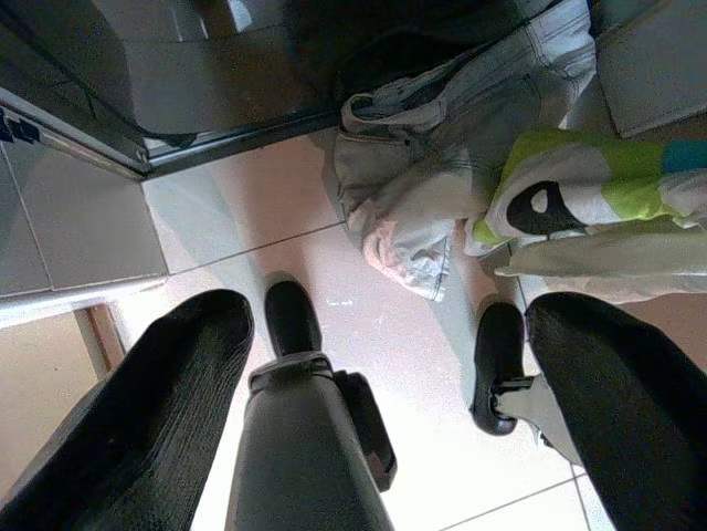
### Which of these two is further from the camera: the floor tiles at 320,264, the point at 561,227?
the floor tiles at 320,264

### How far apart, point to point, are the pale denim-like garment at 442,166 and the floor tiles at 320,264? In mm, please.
~216 mm

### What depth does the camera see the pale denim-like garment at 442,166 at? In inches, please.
~20.4 in

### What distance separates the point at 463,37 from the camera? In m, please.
~0.579 m

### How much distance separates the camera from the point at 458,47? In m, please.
~0.585 m

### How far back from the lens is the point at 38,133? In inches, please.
~14.3 in

